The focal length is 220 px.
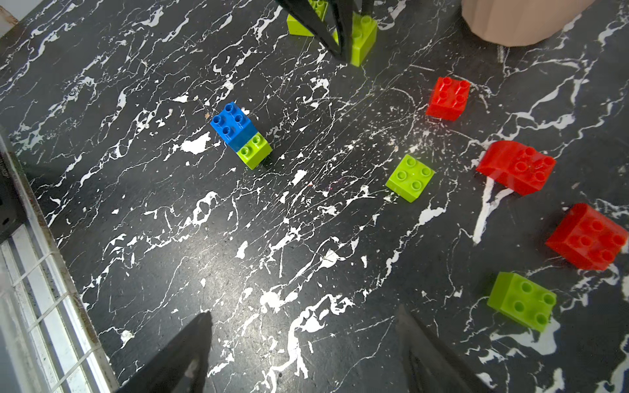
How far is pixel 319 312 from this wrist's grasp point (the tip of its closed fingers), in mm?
136

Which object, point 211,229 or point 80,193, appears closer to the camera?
point 211,229

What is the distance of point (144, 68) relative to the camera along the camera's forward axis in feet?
1.07

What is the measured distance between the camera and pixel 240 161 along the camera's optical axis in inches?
10.61

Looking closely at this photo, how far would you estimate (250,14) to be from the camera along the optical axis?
320mm

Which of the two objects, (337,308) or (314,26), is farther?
(337,308)

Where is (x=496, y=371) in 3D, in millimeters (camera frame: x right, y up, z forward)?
(164, -137, 188)

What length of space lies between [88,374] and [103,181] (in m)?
0.21

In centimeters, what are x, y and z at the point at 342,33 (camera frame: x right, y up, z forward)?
(3.0, 12.6, 17.9)

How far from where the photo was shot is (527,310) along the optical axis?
17.8 cm

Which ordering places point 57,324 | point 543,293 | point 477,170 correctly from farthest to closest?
point 57,324 → point 477,170 → point 543,293

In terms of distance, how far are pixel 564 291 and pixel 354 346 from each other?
191 millimetres

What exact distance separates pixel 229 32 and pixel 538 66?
1.254 ft

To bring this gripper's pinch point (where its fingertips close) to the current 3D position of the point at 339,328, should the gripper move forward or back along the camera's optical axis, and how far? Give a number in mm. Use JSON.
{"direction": "forward", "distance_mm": 118}

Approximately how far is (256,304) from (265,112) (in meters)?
0.21

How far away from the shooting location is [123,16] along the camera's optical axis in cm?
36.0

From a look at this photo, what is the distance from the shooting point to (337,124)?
26.1 centimetres

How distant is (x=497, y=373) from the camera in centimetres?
18.8

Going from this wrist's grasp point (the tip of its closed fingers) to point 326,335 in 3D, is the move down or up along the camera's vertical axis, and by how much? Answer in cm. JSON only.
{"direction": "down", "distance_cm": 7.2}

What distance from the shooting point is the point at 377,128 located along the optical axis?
253mm

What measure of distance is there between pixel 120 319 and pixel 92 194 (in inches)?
6.20

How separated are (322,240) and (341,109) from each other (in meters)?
0.15

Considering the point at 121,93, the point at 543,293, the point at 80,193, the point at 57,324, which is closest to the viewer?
the point at 543,293

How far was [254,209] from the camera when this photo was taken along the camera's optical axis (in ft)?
0.83

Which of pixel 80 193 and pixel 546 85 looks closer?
pixel 546 85

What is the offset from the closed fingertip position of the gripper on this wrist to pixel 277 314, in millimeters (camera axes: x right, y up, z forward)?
(-29, -59, 130)

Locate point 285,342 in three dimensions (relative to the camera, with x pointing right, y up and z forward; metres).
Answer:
(-0.020, -0.132, 0.218)
